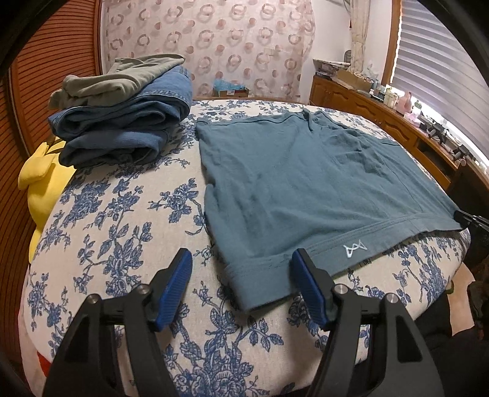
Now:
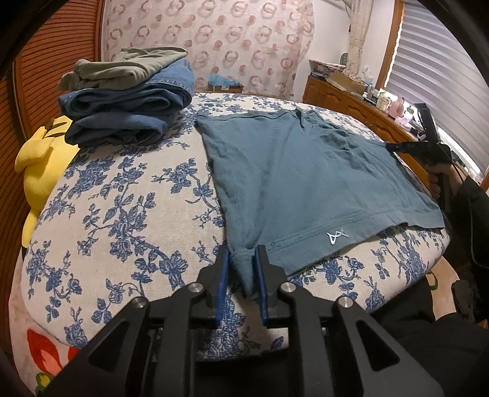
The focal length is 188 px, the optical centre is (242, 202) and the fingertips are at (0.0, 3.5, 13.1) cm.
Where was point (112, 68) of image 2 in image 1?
[99, 83]
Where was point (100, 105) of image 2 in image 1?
[90, 124]
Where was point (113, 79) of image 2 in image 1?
[101, 95]
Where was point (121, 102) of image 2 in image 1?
[111, 119]
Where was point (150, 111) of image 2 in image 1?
[145, 127]
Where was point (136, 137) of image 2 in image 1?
[132, 155]
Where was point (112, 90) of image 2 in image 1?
[102, 107]
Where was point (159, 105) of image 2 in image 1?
[154, 119]
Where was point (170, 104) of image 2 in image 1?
[165, 118]
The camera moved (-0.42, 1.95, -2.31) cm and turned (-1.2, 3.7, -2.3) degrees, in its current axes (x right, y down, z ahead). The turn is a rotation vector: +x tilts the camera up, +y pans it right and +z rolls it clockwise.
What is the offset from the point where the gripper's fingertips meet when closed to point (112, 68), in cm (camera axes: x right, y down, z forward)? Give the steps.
In image 1: (99, 83)
Lens distortion: too large to triangulate
Depth by eye: about 13.3 cm
Right of the camera: about -14.9 cm
Down from the camera: about -15.4 cm
Offset = (right, down, depth) - fingertips = (-14.9, -15.4, 13.3) - (0.0, 3.5, 13.1) = (-14.9, -18.9, 0.2) cm
Between the fingers? no
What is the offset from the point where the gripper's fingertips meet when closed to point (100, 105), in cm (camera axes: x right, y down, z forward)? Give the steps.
In image 1: (90, 124)
Lens distortion: large, but it has little effect on this depth
With the camera's turn undone = (90, 124) rotated by (1.2, -3.7, 2.3) degrees = (71, 108)
Disparity in x = 71 - 100 = -29 px
Pixels from centre = 71 - 242 = -171 px
Depth = (focal length * move right - pixels from centre * move ahead) / disparity = (188 * (-0.42) - (-171) * (-2.31)) / (-29) = (-78.96 - 395.01) / (-29) = -473.97 / (-29) = 16.3 cm
Right of the camera: about -18.2 cm
Down from the camera: about -12.4 cm
Offset = (right, down, depth) - fingertips = (-18.2, -12.4, 16.3) - (0.0, 3.5, 13.1) = (-18.2, -15.9, 3.2) cm
Between the fingers? no
